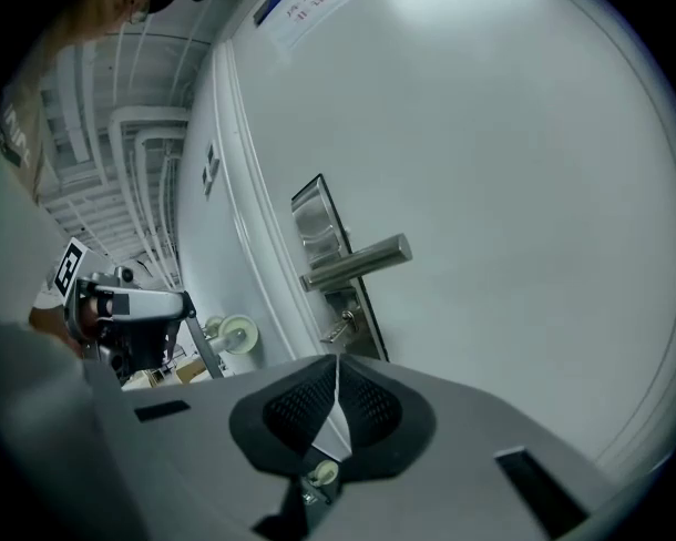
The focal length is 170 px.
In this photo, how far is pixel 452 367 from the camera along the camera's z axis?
16.3 centimetres

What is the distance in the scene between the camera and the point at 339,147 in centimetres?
17.8

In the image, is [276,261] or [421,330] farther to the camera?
[276,261]

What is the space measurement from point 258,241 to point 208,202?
43.1 cm

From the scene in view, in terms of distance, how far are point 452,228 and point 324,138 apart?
0.623ft

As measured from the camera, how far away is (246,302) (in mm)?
477

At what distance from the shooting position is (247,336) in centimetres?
46.1

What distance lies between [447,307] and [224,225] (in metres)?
0.570

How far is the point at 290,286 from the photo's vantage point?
0.308m

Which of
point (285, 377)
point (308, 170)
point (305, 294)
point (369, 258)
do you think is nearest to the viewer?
point (285, 377)

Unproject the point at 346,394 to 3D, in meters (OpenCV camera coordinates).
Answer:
(0.006, 0.079, 0.093)

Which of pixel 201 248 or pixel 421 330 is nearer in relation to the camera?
pixel 421 330

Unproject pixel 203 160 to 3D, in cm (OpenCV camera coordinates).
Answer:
(-53.6, -44.4, 48.5)

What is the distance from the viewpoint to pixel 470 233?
0.127 m

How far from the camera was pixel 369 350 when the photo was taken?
0.222 meters

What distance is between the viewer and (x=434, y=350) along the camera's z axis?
6.84 inches

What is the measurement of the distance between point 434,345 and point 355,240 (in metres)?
0.160

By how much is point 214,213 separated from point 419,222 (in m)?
0.629

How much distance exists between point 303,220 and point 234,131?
1.045 ft

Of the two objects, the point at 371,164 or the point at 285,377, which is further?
the point at 371,164

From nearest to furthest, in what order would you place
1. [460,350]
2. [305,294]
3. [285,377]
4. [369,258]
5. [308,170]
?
[285,377]
[369,258]
[460,350]
[308,170]
[305,294]

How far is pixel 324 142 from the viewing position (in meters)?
0.187

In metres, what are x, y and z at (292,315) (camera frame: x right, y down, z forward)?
(-0.092, 0.090, 0.321)
